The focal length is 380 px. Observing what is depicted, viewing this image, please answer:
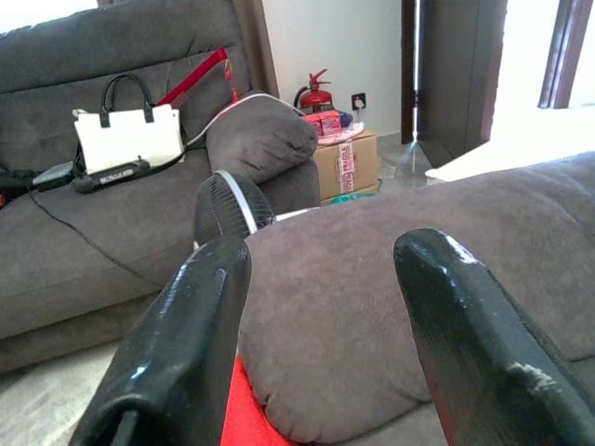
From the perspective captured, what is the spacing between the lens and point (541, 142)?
1104 mm

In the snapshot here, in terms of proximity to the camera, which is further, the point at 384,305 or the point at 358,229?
the point at 358,229

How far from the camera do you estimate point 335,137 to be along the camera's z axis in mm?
1169

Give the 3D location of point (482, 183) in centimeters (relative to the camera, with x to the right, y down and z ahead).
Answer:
(26.5, -4.8, 53.5)

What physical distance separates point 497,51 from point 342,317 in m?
1.002

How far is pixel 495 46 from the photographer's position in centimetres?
103.5

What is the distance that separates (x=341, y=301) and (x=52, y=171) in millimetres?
1043

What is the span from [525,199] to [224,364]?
53.0 cm

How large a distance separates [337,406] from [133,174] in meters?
0.877

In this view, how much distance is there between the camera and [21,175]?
1.121 metres

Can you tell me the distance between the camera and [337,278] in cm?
41.5

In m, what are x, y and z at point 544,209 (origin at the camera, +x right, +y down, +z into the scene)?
(0.319, -0.010, 0.479)

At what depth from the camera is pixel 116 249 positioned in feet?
2.924

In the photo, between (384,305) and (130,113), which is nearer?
(384,305)

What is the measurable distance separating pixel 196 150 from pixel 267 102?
31.4 centimetres

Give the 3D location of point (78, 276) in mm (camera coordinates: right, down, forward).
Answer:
(-515, 140, 885)

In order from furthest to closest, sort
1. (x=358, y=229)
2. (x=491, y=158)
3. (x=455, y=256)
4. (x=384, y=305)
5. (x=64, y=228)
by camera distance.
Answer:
(x=491, y=158)
(x=64, y=228)
(x=358, y=229)
(x=384, y=305)
(x=455, y=256)

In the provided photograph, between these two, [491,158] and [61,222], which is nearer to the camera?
[61,222]

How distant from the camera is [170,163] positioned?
1.109 metres

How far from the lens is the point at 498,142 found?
115.1cm

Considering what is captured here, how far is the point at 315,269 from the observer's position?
1.396 ft

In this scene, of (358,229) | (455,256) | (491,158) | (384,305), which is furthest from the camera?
(491,158)

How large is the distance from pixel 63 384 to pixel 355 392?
3.275 feet
